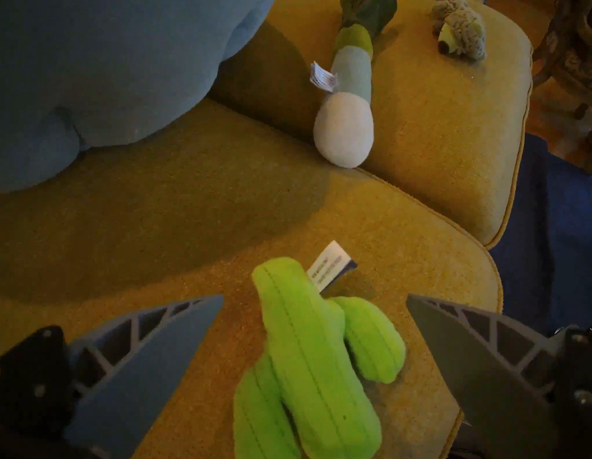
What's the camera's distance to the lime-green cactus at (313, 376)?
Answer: 11.9 cm.
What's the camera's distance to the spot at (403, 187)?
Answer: 27.5 cm.
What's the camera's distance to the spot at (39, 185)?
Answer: 20.5 cm.
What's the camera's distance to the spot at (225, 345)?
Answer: 15.5 cm.
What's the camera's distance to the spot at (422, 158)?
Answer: 26.3 cm.
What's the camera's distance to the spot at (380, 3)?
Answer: 27.7 cm.
